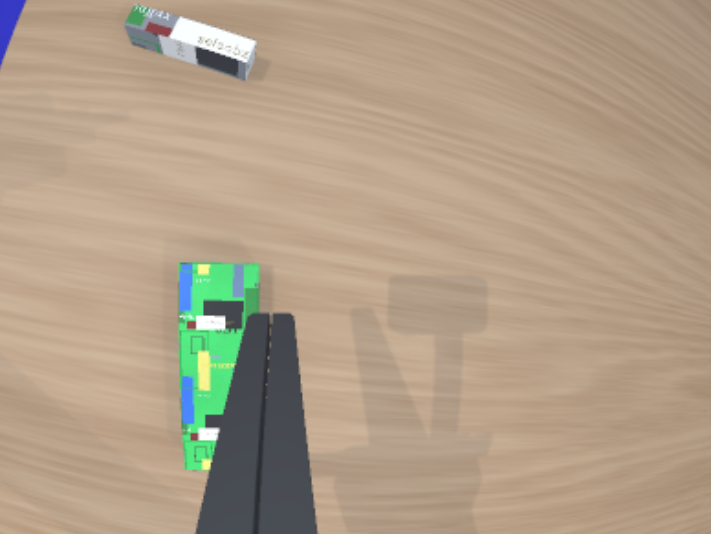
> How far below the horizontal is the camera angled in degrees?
75°
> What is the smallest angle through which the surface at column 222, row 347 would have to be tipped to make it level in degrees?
0°
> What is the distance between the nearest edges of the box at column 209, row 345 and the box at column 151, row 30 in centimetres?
10.6 centimetres
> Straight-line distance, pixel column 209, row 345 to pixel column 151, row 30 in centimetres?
17.1 centimetres
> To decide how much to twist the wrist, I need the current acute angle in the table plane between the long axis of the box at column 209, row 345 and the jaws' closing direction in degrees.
88°
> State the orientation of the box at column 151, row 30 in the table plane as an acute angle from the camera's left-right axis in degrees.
19°
